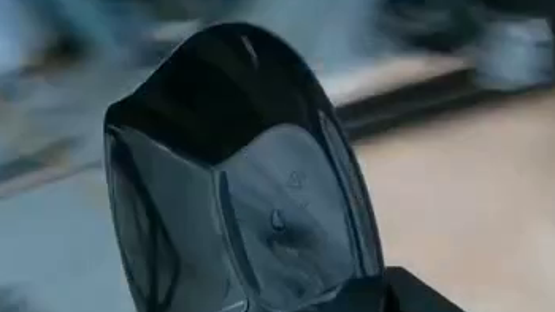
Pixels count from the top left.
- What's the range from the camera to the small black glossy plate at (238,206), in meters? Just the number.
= 0.143
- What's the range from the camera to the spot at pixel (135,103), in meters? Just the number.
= 0.155
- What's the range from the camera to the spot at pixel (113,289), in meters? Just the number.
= 2.301
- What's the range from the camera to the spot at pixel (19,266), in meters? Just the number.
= 3.022
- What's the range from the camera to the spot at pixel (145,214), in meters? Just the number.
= 0.158
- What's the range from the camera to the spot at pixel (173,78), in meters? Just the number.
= 0.147
